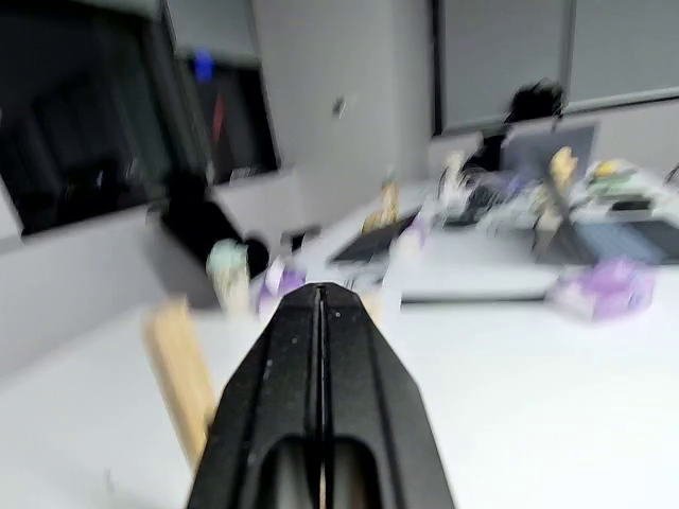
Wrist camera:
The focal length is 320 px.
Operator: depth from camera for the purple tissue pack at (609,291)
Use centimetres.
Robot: 50.3 cm
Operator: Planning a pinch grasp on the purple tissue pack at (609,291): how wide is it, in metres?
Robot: 0.085 m
